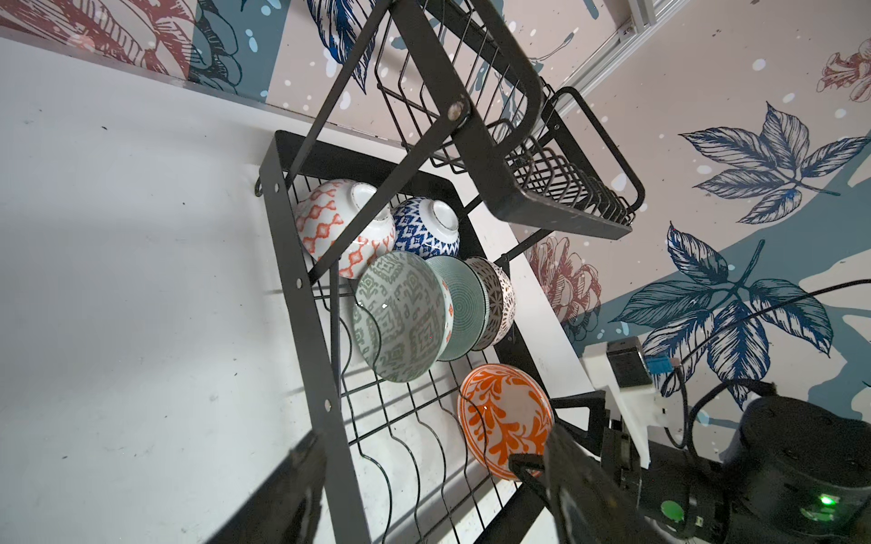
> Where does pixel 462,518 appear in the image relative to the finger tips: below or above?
Below.
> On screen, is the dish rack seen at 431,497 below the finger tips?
Yes.
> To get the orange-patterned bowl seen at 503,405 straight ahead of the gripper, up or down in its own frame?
Down.
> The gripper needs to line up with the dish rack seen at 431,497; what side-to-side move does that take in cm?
Left by 0.2 cm.
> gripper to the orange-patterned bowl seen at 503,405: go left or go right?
Right.
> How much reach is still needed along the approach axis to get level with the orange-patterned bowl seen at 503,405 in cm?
18.7 cm.
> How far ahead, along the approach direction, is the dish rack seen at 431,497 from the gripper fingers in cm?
11.2 cm.
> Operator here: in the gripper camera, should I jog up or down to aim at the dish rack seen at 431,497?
Down.
